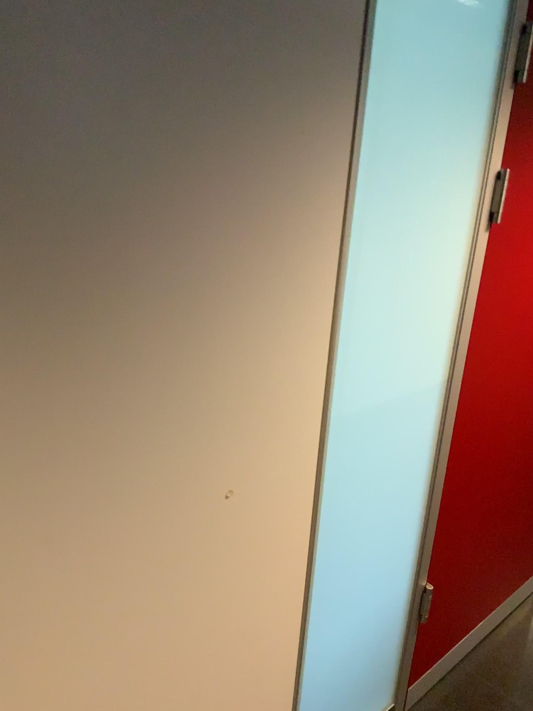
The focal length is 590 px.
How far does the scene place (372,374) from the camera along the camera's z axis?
125 cm

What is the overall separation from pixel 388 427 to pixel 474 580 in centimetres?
98

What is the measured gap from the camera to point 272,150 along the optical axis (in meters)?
0.89

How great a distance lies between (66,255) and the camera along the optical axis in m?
0.72

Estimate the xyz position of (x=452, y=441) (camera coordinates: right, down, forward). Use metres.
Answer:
(0.51, 0.26, 1.61)

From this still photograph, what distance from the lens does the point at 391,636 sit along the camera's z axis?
5.46 feet

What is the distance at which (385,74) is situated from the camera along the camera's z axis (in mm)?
1021

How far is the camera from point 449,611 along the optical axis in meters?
1.91

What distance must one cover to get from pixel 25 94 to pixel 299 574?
1.03m

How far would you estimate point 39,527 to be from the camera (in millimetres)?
789

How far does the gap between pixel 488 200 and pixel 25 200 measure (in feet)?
3.51

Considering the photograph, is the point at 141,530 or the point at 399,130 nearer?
the point at 141,530

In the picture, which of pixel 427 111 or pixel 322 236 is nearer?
pixel 322 236

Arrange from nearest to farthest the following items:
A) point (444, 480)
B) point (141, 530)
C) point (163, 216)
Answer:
point (163, 216), point (141, 530), point (444, 480)

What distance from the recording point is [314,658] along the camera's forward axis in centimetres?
138

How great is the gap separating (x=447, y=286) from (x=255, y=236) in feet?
2.03

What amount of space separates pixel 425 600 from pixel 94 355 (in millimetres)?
1377

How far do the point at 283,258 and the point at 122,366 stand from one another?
32 cm

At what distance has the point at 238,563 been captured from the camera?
110 centimetres

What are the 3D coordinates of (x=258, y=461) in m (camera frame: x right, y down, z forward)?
(-0.01, 0.20, 1.06)

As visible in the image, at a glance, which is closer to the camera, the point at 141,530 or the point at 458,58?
the point at 141,530

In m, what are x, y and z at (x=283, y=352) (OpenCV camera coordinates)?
(0.03, 0.01, 1.03)

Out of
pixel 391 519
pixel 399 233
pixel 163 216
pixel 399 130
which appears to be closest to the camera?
pixel 163 216
